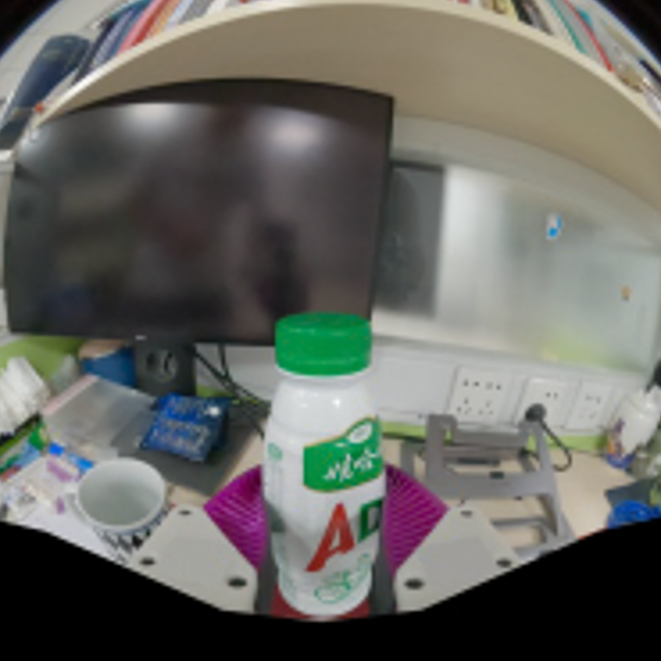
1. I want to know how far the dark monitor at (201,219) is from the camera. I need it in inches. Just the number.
12.2
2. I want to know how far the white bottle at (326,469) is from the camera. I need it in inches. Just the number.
3.7
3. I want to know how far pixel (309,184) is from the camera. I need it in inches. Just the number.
12.6
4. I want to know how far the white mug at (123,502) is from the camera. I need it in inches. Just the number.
7.5
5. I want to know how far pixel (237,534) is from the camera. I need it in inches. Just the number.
3.1
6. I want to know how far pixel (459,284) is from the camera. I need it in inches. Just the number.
16.1
